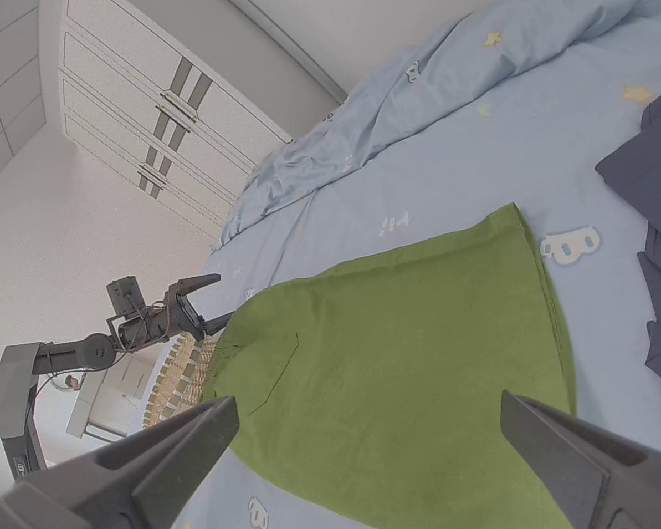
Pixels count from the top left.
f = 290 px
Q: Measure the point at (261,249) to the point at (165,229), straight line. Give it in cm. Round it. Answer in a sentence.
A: The actual distance between the point at (261,249) and the point at (165,229) is close to 222 cm.
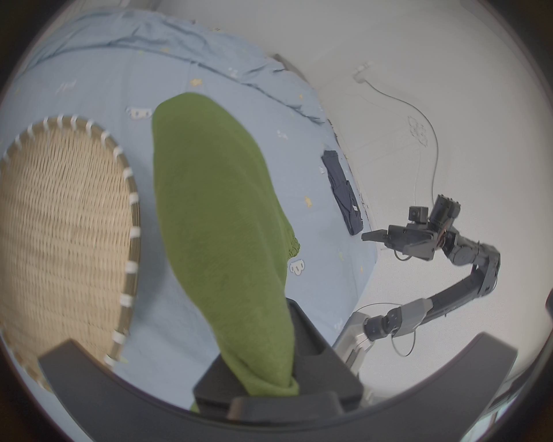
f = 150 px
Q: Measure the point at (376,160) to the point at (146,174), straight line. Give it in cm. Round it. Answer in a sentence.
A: The actual distance between the point at (376,160) and the point at (146,174) is close to 118 cm.
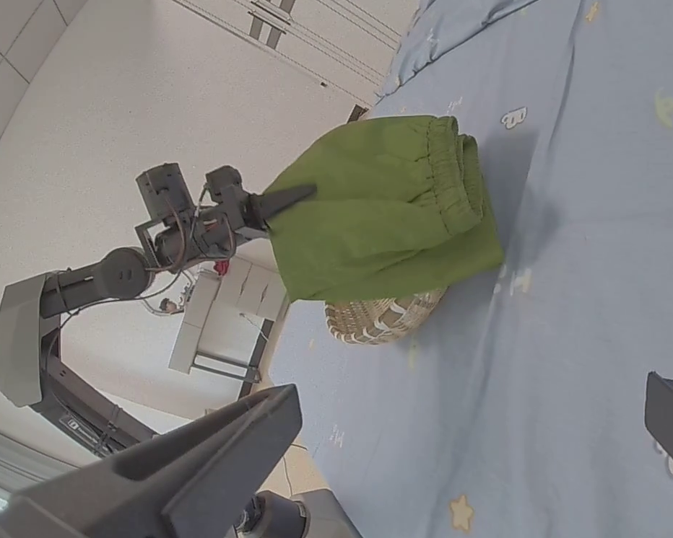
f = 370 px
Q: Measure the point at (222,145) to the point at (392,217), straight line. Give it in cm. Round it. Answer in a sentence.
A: The actual distance between the point at (222,145) and the point at (392,217) is close to 309 cm.
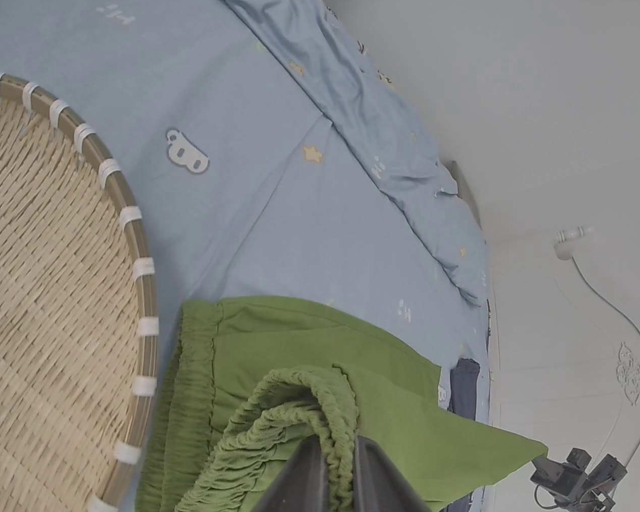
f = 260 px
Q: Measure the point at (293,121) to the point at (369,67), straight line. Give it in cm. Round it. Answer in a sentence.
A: The actual distance between the point at (293,121) and the point at (369,67) is close to 43 cm.
